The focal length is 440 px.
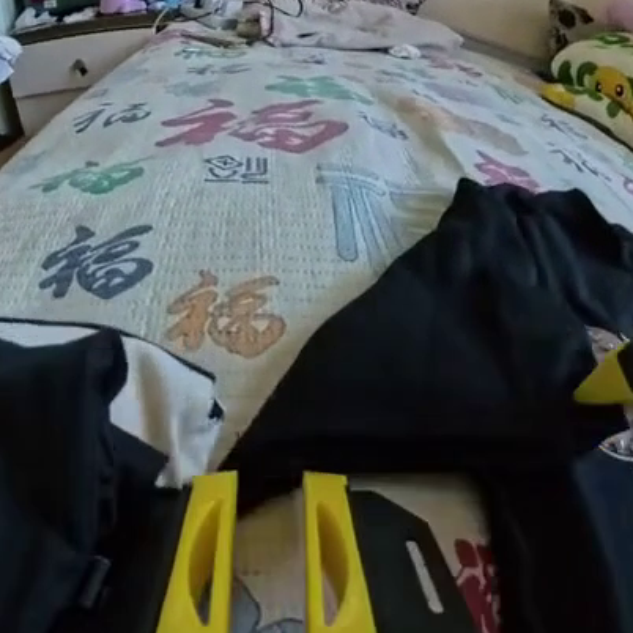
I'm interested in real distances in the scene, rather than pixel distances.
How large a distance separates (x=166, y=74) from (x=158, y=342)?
2.372ft

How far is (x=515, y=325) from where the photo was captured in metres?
0.270

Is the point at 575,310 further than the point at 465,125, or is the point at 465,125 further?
the point at 465,125

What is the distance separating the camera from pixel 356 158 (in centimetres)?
48.3

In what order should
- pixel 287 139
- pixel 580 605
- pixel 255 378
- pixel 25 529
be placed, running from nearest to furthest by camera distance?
pixel 25 529, pixel 580 605, pixel 255 378, pixel 287 139

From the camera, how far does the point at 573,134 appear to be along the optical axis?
88.2cm

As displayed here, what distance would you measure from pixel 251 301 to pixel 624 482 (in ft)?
0.818

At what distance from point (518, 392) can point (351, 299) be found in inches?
4.67

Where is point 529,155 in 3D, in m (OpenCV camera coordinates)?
(0.321, -0.264, 0.643)

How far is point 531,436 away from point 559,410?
3.0 cm

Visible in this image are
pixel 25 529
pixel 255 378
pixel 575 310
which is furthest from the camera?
pixel 575 310

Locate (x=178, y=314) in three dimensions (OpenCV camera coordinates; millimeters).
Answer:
(-83, -4, 266)

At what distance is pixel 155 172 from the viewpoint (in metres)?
0.417

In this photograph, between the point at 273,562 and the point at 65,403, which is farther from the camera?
the point at 273,562

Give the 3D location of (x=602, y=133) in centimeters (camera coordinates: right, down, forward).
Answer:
(74.3, -54.0, 103.9)

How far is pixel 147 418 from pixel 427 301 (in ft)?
0.644

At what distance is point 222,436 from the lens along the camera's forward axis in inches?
7.92

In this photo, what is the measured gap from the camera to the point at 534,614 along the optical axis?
5.83 inches

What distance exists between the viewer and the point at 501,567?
16.9 cm

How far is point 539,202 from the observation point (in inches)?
17.28

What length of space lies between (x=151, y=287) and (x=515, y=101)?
3.408 ft

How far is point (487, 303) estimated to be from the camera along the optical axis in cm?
28.8

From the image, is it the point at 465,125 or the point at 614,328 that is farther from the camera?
the point at 465,125
